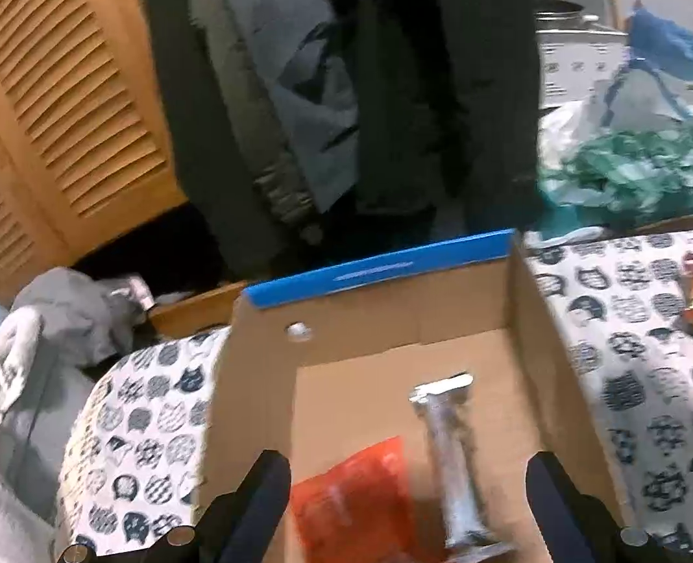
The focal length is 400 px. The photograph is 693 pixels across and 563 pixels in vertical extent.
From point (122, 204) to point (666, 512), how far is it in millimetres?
858

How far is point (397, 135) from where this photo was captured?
0.560 metres

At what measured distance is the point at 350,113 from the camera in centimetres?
55.9

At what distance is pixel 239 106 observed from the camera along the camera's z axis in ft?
1.579

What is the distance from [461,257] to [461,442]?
0.146m

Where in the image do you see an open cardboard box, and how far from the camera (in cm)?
(544, 335), 23.8 cm

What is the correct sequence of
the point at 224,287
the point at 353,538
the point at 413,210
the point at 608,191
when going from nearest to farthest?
the point at 353,538, the point at 608,191, the point at 413,210, the point at 224,287

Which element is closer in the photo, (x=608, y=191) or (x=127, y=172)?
(x=608, y=191)

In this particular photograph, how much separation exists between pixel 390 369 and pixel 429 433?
0.268 ft

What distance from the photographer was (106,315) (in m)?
0.656

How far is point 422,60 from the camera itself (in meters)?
0.521

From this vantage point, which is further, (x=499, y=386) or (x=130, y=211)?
(x=130, y=211)

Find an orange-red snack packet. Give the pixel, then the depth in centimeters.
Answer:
[370, 537], 22.4 centimeters

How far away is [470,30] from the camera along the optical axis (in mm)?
378

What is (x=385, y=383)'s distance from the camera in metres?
0.351

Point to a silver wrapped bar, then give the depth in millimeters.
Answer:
[459, 463], 255 millimeters

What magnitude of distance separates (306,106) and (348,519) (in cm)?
49.4

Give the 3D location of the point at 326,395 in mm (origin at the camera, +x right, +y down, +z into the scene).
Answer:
(-21, 106, 364)

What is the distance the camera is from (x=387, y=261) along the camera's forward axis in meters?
0.305

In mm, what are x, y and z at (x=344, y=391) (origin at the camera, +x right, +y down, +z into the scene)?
(-3, 101, 360)
